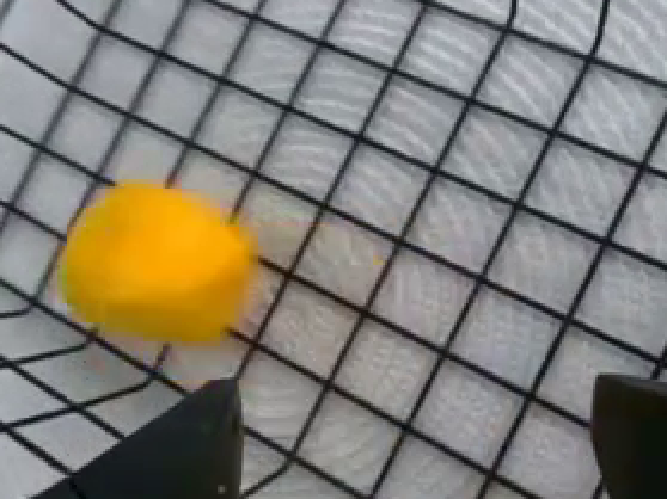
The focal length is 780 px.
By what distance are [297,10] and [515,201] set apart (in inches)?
4.18

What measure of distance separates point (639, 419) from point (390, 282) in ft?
0.536

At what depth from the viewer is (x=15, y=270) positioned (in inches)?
11.67

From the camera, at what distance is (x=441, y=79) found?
0.260m

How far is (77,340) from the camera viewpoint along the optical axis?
0.283 m

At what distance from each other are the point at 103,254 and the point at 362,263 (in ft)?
0.265

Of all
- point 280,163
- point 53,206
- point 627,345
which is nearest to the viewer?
point 627,345

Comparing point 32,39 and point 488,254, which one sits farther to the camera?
point 32,39

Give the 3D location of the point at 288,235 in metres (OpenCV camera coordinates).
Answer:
(-0.015, -0.005, 0.263)

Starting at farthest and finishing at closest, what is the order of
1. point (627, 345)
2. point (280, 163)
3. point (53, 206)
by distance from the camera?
point (53, 206) > point (280, 163) > point (627, 345)

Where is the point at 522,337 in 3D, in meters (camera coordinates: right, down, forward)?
(0.058, 0.027, 0.235)

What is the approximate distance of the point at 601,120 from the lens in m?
0.242

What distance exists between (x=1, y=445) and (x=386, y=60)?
195mm

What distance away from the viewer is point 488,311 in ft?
0.785

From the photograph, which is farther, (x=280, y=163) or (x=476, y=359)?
(x=280, y=163)

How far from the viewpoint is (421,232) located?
0.823ft

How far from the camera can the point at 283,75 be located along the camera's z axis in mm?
277

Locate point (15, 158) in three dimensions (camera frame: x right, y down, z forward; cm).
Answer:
(-12.4, -3.5, 30.7)

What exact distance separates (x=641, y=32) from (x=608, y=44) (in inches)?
0.42

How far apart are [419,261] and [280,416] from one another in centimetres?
6.8

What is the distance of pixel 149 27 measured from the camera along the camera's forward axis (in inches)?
11.76

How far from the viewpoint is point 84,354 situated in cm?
28.0

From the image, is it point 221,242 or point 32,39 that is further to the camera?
point 32,39
